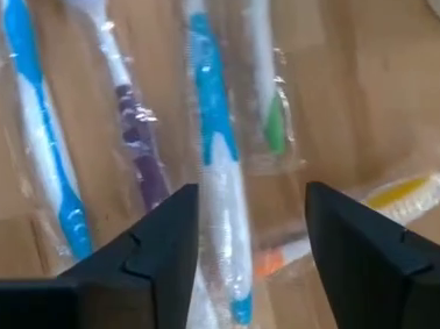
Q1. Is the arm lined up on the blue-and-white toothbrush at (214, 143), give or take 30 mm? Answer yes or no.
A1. Yes.

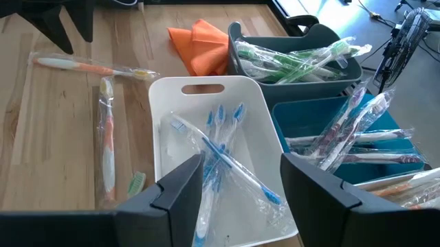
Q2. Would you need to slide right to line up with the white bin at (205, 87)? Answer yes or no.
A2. No.

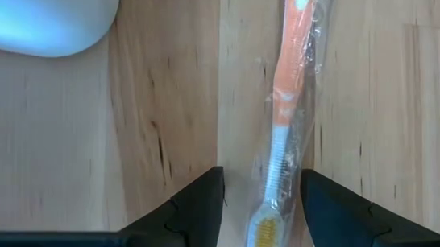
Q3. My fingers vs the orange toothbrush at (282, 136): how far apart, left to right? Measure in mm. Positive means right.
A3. +8

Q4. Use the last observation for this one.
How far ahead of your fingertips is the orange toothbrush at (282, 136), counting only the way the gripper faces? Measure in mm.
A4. 6

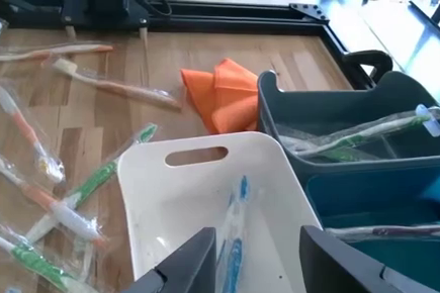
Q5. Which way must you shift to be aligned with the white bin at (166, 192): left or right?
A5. left

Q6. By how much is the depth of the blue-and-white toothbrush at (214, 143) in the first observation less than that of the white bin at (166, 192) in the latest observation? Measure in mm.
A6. 171

